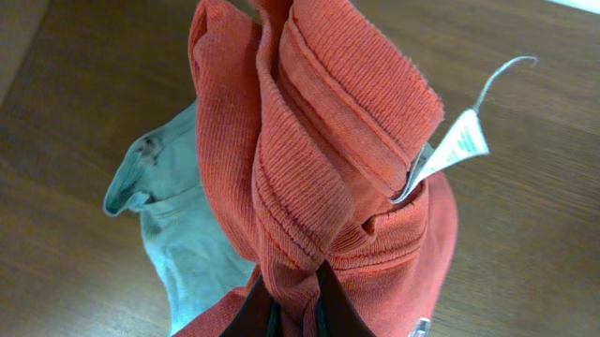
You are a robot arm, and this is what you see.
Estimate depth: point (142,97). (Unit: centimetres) Approximately 38.3 centimetres.
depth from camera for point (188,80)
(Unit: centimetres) Approximately 38.3 centimetres.
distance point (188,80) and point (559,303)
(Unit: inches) Approximately 19.7 inches.
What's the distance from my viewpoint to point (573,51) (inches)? Approximately 14.4 inches.
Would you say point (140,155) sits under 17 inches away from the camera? Yes.
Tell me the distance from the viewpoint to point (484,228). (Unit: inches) Approximately 13.5 inches.
